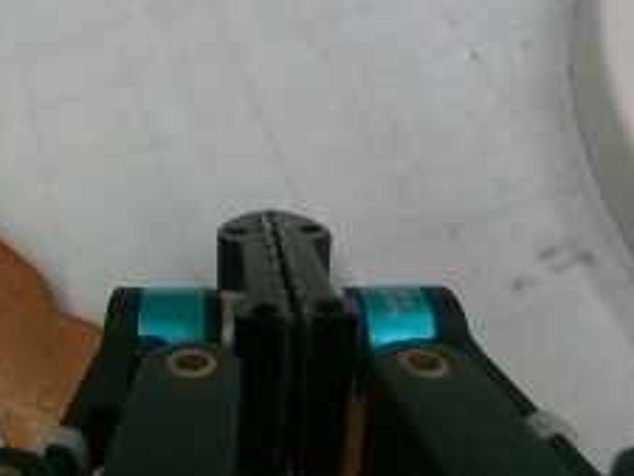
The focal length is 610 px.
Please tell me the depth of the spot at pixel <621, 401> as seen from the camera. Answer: about 106 millimeters
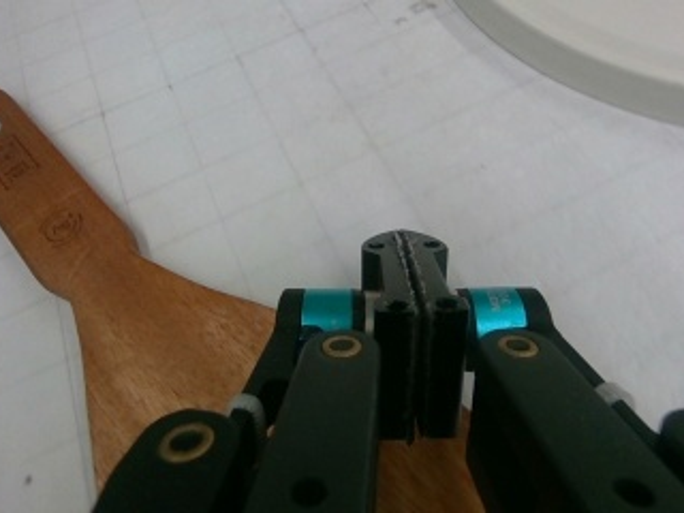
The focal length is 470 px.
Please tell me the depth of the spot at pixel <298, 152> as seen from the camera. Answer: about 136 millimeters
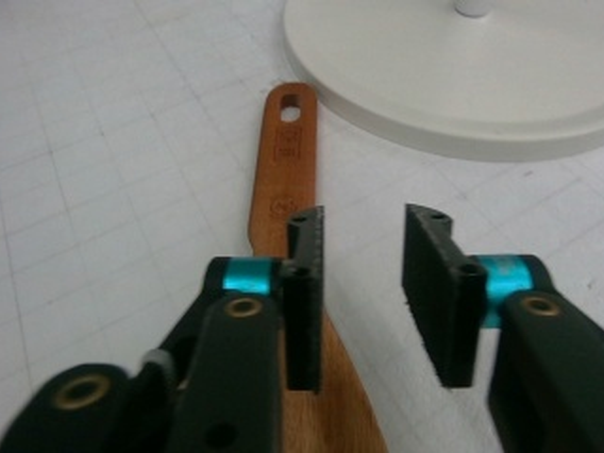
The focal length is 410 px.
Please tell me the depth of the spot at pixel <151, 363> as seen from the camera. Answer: about 64 millimeters
